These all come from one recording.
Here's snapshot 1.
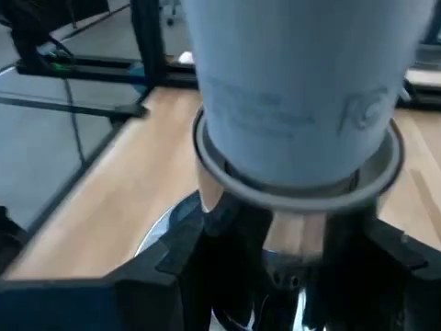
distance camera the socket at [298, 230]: Approx. 62 millimetres
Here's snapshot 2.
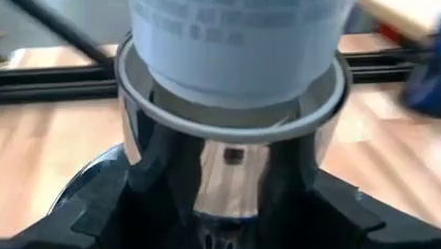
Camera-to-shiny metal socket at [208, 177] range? Approx. 63 millimetres
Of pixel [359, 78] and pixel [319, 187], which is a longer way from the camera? Pixel [359, 78]
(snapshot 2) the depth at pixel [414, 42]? Approx. 671 millimetres
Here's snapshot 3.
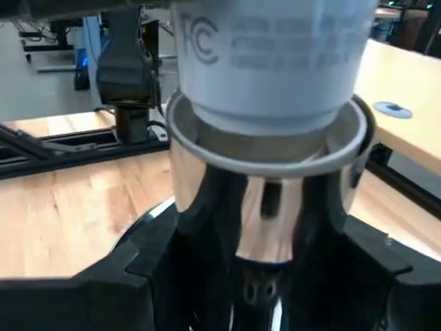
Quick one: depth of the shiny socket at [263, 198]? Approx. 60 millimetres
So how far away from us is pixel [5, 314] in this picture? Approx. 37 millimetres
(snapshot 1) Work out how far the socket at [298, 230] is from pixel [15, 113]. Approx. 2262 millimetres
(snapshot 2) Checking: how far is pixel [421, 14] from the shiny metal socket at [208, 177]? Approx. 781 millimetres
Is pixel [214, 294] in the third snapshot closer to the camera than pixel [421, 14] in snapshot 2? Yes
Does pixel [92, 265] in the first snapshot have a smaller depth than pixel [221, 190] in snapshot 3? No
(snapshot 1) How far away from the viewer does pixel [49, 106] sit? Approx. 1968 millimetres
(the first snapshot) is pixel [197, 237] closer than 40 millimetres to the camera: No
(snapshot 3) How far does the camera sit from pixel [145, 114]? Approx. 514 millimetres
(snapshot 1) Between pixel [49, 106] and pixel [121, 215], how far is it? Approx. 1949 millimetres
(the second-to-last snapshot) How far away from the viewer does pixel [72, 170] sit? Approx. 397 millimetres
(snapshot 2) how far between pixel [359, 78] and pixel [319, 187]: Approx. 577 millimetres
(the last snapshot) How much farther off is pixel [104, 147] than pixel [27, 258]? Approx. 168 millimetres
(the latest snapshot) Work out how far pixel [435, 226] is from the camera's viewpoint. Approx. 462 millimetres
